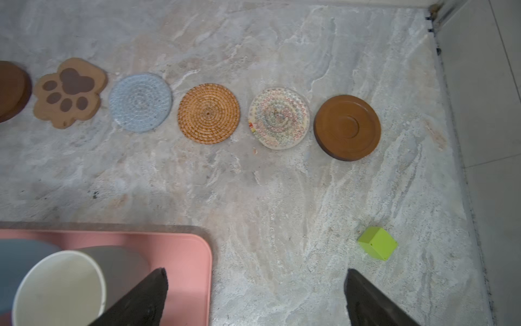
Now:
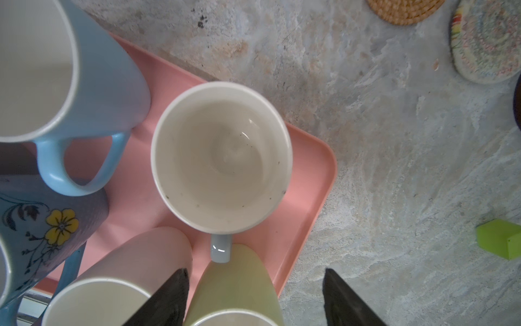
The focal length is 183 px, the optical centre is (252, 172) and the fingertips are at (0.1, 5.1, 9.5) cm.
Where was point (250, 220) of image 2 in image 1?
out of view
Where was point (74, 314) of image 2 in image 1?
out of view
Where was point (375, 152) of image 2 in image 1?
[241, 221]
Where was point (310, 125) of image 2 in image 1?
[185, 224]
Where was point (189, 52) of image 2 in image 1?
[89, 216]
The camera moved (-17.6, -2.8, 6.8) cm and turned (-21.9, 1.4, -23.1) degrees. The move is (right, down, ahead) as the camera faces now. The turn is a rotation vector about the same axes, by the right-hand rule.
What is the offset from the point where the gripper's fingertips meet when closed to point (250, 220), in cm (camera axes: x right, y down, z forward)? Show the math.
In image 1: out of view, so can't triangulate
Estimated depth: about 11.6 cm
Right of the camera: about -0.1 cm
Down from the camera: about 2.8 cm
From the fingertips = (right, down, depth) - fingertips = (-0.1, 2.8, 11.6) - (0.1, 5.1, 9.5) = (-0.2, -2.3, 2.1) cm
Would the fingertips close on that exact spot? no
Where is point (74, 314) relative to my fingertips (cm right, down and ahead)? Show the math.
In image 1: out of view, so can't triangulate
Estimated depth: about 12.4 cm
Right of the camera: about -12.1 cm
Down from the camera: about 9.0 cm
From the fingertips = (right, down, depth) - fingertips = (-12.1, 9.0, 12.4) - (0.1, 5.1, 9.5) = (-12.2, 3.9, 2.9) cm
Would the fingertips close on that exact spot? no
